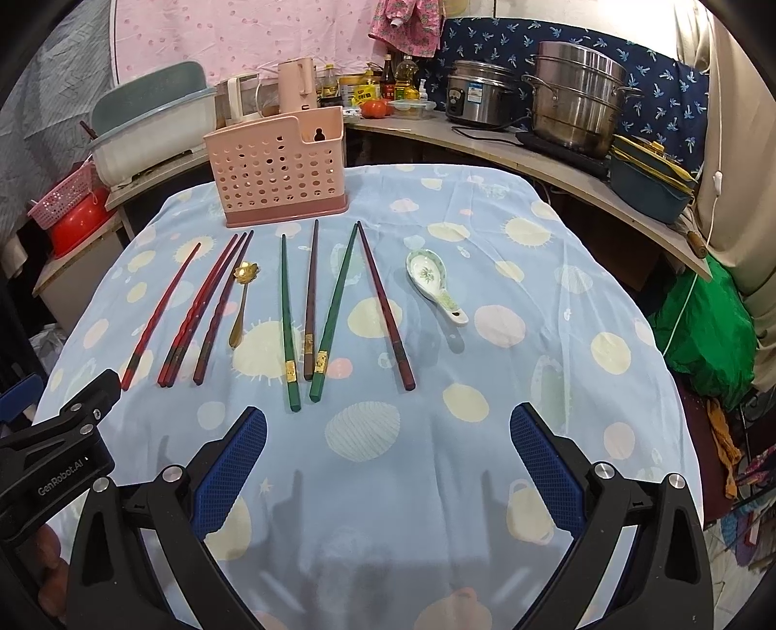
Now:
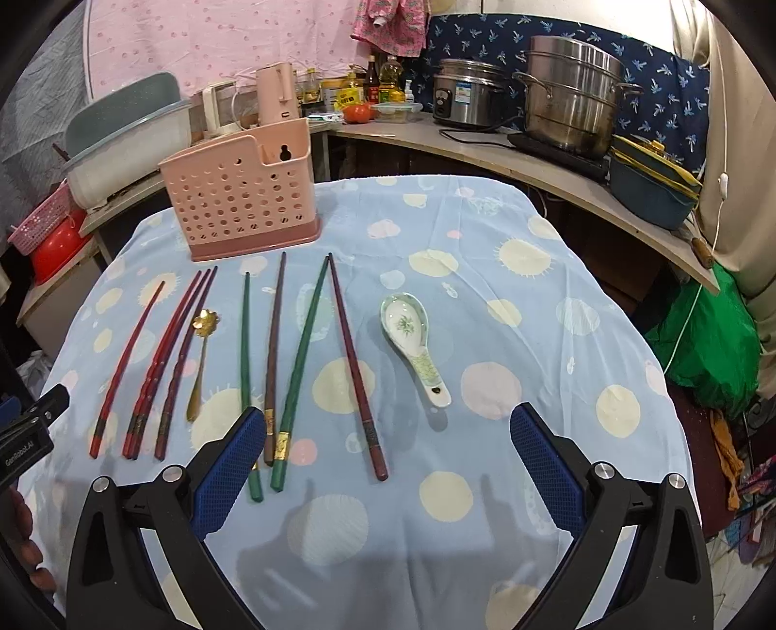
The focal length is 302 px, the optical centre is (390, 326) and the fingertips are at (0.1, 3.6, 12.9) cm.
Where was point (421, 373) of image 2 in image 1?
[443, 304]
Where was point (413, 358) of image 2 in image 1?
[435, 296]
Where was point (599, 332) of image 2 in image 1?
[592, 292]
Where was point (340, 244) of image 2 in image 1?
[366, 215]
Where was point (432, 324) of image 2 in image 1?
[449, 274]
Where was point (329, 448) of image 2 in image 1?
[363, 364]
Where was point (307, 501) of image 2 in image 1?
[343, 408]
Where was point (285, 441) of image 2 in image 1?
[324, 359]
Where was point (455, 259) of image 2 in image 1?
[467, 230]
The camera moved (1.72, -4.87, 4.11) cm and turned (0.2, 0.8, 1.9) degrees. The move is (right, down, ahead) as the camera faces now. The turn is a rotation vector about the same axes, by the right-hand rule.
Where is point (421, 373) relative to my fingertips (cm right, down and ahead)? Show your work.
Match in image 1: (443, 304)
Lens distortion: small
Corrected for the turn = (443, 304) rotated by (-0.2, -0.8, -1.9) degrees = (438, 303)
Parallax in y = 303 - 373 = -70 px
Pixels from centre = 303 - 326 = -23 px
Depth = (focal length * move down - pixels from centre * move ahead) / parallax = (302 * (-4.87) - (-23) * 4.11) / (-70) = (-1470.74 - (-94.53)) / (-70) = -1376.21 / (-70) = 19.7 cm
Right of the camera ~ 2.1 cm
Down from the camera ~ 3.2 cm
Offset = (right, down, depth) - fingertips = (2.1, 3.2, 19.7) - (0.1, 3.6, 12.9) = (2.0, -0.4, 6.8) cm
Between the fingers? no
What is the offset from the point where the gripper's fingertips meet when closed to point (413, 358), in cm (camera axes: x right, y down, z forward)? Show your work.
Match in image 1: (435, 296)
Lens distortion: small
Corrected for the turn = (435, 296) rotated by (-0.2, -0.8, -1.9) degrees = (430, 296)
Parallax in y = 296 - 358 = -62 px
Pixels from centre = 296 - 326 = -30 px
Depth = (focal length * move down - pixels from centre * move ahead) / parallax = (302 * (-4.87) - (-30) * 4.11) / (-62) = (-1470.74 - (-123.3)) / (-62) = -1347.44 / (-62) = 21.7 cm
Right of the camera = (x - centre x) * depth / focal length = (413 - 390) * 21.7 / 302 = 1.7 cm
Down from the camera = (y - centre y) * depth / focal length = (358 - 326) * 21.7 / 302 = 2.3 cm
Offset = (right, down, depth) - fingertips = (1.7, 2.3, 21.7) - (0.1, 3.6, 12.9) = (1.6, -1.3, 8.8) cm
Between the fingers? no
